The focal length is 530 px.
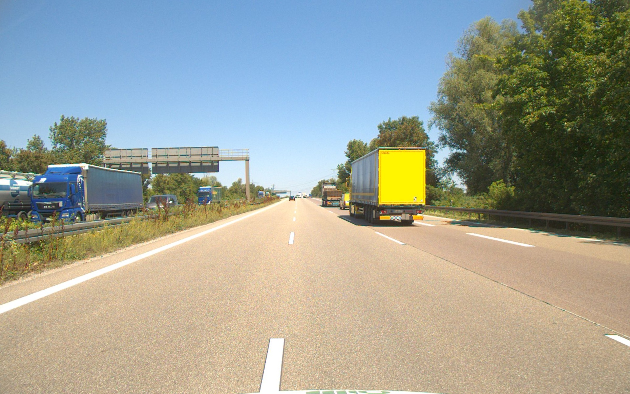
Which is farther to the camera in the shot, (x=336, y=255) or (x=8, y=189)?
(x=8, y=189)

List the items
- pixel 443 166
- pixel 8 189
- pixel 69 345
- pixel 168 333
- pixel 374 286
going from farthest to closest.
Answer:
1. pixel 443 166
2. pixel 8 189
3. pixel 374 286
4. pixel 168 333
5. pixel 69 345

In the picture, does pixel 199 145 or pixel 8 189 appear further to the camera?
pixel 199 145

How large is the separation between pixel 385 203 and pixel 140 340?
2240cm

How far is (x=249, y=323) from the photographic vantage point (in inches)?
256

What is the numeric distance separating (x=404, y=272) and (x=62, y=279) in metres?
6.72

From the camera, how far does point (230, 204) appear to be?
4695 centimetres

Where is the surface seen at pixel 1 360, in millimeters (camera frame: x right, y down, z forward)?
(-3085, 1540, 5131)

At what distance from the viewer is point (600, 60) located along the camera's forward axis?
73.6ft

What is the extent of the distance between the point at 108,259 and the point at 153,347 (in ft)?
28.6

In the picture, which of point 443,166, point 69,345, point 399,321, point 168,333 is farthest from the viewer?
point 443,166

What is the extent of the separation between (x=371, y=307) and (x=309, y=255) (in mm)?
6785

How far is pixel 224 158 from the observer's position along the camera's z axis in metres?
75.3

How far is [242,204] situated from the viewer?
181ft

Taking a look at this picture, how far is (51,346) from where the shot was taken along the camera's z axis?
5530 millimetres

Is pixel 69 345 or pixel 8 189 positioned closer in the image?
pixel 69 345

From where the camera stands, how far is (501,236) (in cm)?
2081

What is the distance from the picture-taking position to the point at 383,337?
19.4ft

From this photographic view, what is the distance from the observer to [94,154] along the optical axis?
71750mm

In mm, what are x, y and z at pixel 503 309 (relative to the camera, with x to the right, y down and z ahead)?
(2570, 1538, 7427)

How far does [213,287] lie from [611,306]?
6.16 metres

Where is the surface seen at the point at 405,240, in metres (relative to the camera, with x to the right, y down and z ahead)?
(3.04, 1.60, 18.96)

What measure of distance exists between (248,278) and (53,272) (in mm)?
4618
